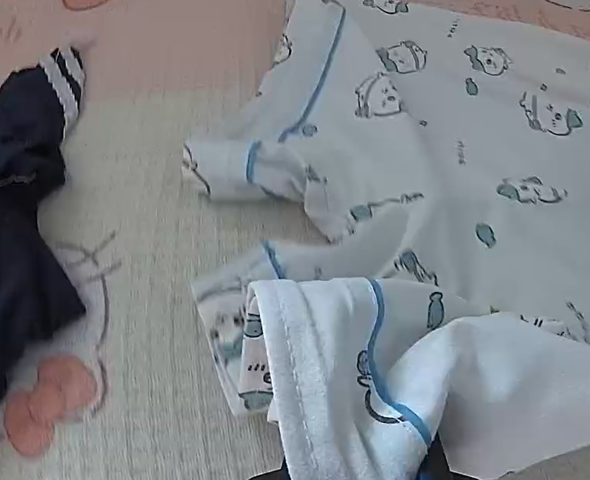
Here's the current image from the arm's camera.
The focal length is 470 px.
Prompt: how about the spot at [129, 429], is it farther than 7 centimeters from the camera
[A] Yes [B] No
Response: A

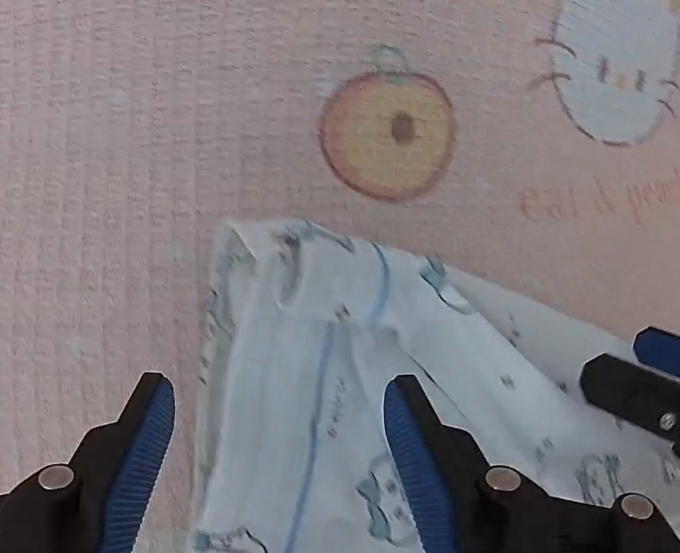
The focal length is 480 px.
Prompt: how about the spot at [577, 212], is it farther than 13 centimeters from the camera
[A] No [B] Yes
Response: B

